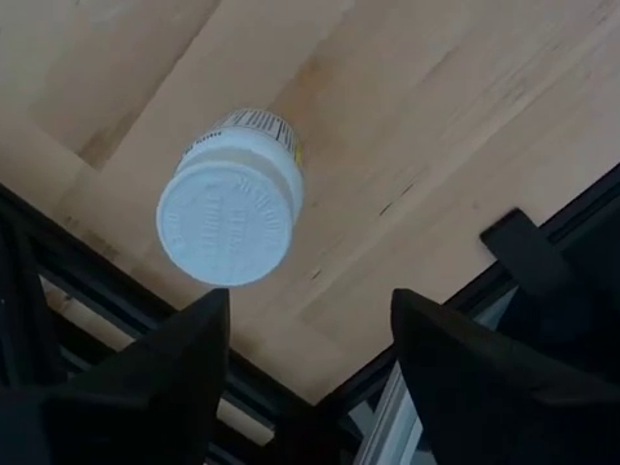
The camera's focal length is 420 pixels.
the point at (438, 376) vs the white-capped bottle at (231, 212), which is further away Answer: white-capped bottle at (231, 212)
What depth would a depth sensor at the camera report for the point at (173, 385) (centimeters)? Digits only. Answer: 6.2
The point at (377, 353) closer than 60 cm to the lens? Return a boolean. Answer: True
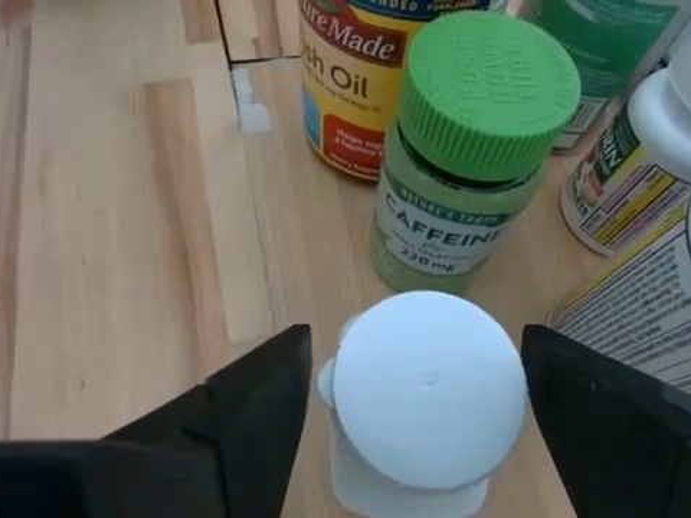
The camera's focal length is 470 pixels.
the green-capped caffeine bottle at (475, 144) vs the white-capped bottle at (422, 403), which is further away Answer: green-capped caffeine bottle
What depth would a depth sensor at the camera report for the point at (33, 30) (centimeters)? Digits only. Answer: 32.1
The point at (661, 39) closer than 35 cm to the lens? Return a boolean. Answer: True
